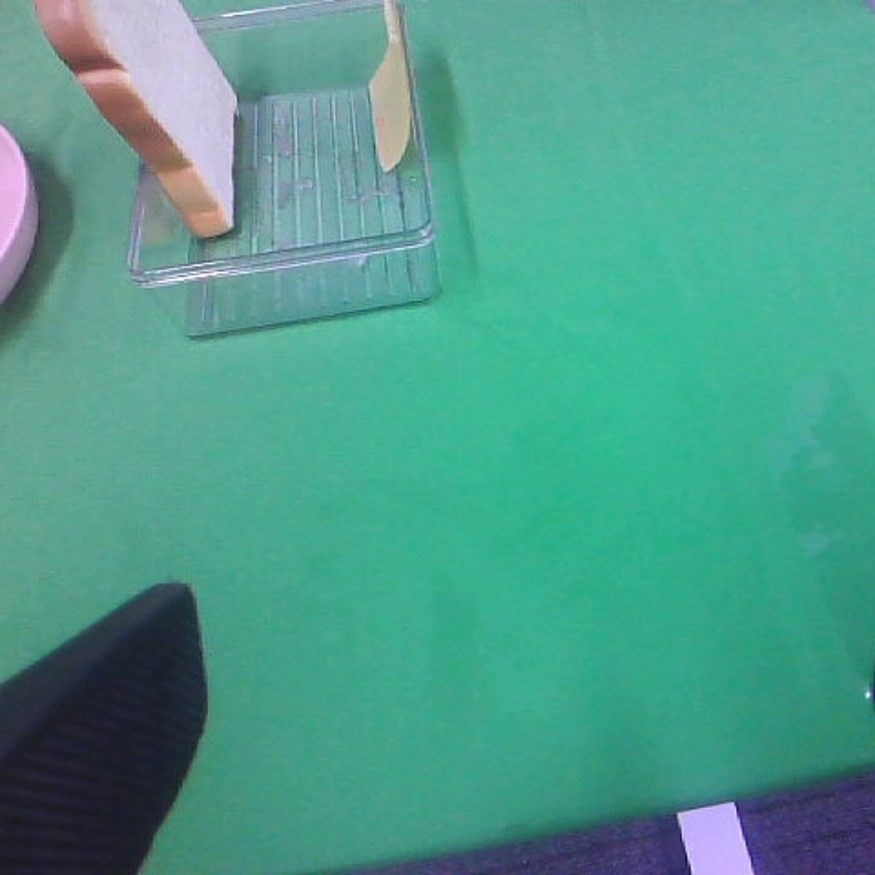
* **the bread slice at (135, 53) lateral position vs fingertips (cm):** 16 left
* **fingertips to the bread slice at (135, 53) along approach axis (cm):** 32
* **the bread slice at (135, 53) up/down offset (gripper frame) (cm):** 7 up
